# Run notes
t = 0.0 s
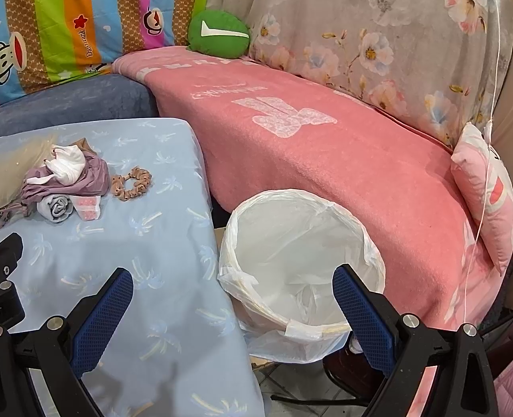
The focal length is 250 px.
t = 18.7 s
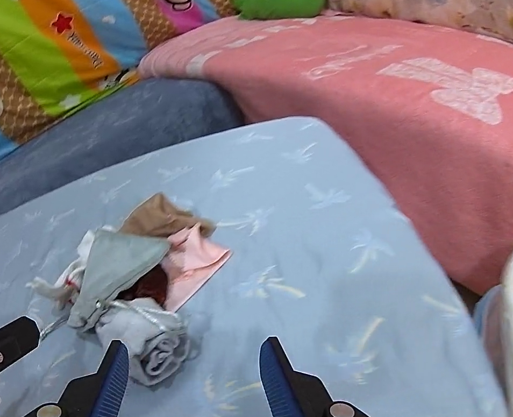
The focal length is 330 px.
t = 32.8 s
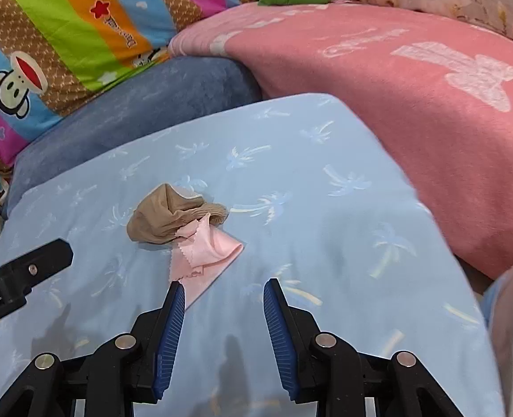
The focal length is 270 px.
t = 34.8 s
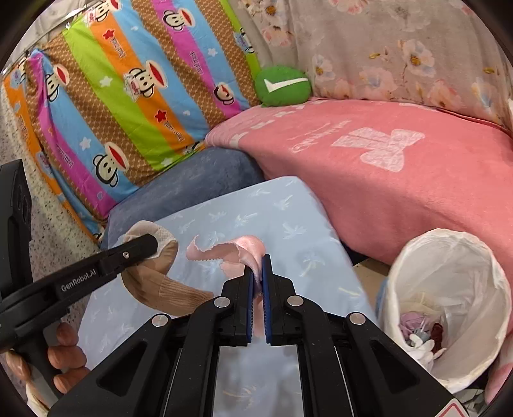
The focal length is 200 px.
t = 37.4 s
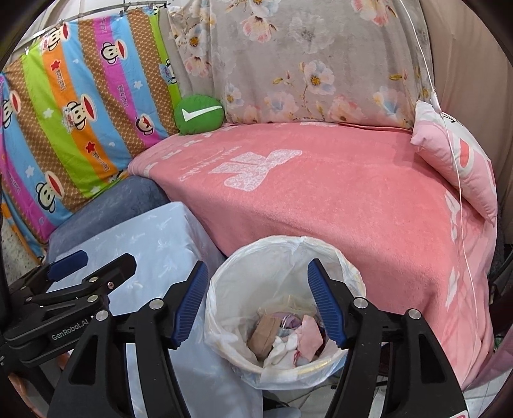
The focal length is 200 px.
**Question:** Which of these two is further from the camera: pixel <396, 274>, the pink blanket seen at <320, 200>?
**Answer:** pink blanket seen at <320, 200>

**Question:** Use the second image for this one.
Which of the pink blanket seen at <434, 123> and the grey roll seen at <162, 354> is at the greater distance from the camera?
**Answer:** pink blanket

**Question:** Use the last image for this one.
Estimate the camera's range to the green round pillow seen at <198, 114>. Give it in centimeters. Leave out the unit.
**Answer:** 116.6

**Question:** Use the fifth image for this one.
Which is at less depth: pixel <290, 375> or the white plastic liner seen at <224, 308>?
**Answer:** pixel <290, 375>

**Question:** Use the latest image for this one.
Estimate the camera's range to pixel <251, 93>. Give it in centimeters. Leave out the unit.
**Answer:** 98.8

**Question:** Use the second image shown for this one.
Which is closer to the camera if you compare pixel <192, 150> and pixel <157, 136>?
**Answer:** pixel <192, 150>

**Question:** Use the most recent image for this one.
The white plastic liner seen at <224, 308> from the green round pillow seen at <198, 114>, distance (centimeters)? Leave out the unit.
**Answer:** 124.0

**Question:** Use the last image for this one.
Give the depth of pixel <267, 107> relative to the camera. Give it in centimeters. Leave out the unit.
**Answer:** 100.4

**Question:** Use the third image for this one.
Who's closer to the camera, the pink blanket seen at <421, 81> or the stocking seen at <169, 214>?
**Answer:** stocking

